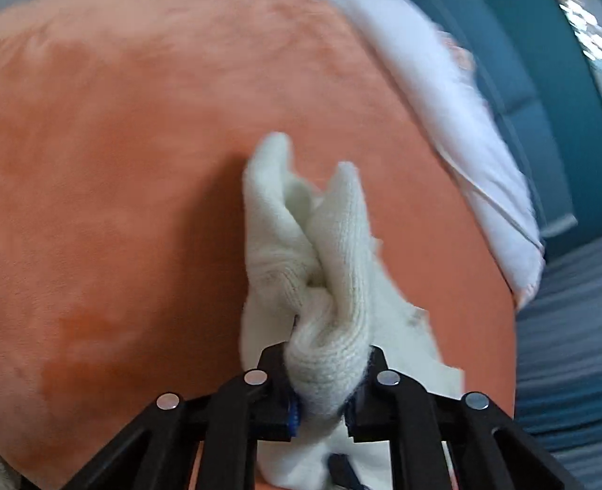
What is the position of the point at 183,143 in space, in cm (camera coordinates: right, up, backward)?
(-10.4, 8.9, -23.3)

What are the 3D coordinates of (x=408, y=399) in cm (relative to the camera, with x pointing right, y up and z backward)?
(2.9, -4.3, -7.0)

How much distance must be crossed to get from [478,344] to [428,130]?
2.219 feet

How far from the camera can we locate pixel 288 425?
0.231 ft

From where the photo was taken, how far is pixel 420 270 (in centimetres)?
50.4

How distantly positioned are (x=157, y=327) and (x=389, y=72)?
0.888 m

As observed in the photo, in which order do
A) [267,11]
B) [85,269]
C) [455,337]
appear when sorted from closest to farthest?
[85,269] < [267,11] < [455,337]

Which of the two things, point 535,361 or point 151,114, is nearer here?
point 151,114

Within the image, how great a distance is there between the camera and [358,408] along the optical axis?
0.250 feet

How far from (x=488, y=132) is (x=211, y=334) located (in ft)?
4.255

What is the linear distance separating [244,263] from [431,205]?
57.1cm

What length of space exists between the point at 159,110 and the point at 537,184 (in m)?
2.174

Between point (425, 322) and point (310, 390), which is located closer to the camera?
point (310, 390)

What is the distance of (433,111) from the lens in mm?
784

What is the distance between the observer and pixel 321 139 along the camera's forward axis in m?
0.391

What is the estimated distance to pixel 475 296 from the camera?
2.565ft

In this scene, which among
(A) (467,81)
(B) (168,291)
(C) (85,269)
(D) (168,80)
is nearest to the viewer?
(C) (85,269)

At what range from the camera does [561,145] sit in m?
1.265

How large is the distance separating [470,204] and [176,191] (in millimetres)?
1059

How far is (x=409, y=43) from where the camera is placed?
27.98 inches

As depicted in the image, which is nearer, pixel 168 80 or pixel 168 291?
pixel 168 291

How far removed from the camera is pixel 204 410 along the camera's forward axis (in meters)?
0.074

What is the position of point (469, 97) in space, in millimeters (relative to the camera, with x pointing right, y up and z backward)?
(750, 679, -1051)
